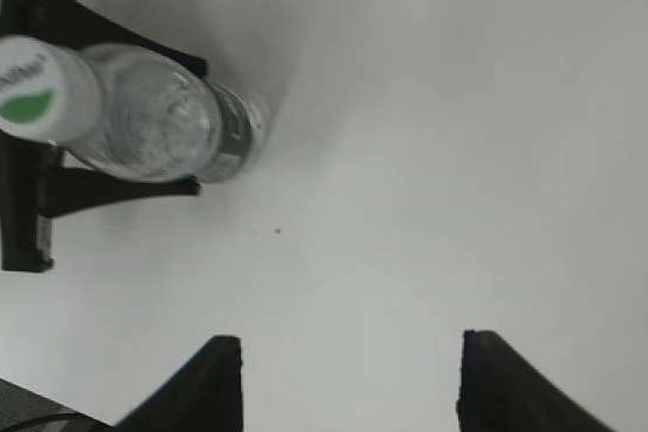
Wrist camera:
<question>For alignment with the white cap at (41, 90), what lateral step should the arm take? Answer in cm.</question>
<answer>Around 9.7 cm left.</answer>
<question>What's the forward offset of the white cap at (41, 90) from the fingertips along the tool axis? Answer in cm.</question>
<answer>Close to 9.3 cm.</answer>
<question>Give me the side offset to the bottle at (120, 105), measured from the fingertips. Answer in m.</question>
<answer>0.088 m left or so.</answer>
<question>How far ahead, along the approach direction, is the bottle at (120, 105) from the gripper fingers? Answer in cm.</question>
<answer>13.3 cm from the fingertips.</answer>
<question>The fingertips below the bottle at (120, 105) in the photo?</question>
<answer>Yes.</answer>
